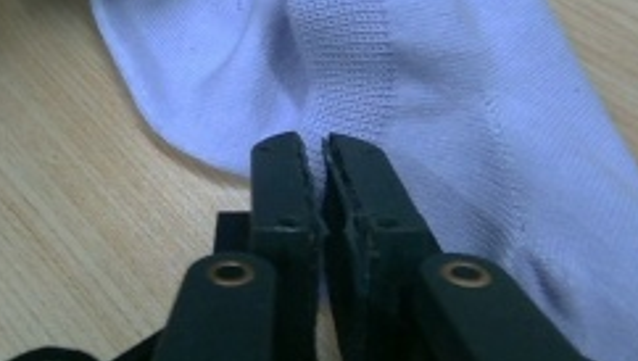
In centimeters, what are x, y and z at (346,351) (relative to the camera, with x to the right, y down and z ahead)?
(0.4, 2.4, 8.2)

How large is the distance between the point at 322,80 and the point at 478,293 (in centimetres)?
4.3

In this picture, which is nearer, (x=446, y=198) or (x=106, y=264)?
(x=446, y=198)

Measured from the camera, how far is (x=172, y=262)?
4.44 inches

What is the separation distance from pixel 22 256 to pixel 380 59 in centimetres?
8.2

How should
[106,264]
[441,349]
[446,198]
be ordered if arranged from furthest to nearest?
[106,264] → [446,198] → [441,349]

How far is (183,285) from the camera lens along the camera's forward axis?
0.07 metres

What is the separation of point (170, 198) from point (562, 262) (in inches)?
2.89

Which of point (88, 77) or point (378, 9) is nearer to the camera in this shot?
point (378, 9)

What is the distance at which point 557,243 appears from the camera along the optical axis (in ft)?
0.30

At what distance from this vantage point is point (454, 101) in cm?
10.8

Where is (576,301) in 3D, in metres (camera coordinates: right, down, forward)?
(0.034, 0.016, 0.080)

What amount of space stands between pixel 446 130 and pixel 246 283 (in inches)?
1.79

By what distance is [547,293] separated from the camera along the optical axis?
83 millimetres

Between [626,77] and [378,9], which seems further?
[626,77]

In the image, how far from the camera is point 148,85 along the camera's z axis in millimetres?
123

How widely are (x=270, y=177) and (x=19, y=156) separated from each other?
2.73 inches

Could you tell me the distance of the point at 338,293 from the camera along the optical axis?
0.280 feet

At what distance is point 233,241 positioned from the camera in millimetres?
82

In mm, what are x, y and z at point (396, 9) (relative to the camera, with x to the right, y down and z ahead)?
(14, -31, 104)

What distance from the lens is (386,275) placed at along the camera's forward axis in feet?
0.24

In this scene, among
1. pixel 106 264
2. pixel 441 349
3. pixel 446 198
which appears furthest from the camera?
pixel 106 264
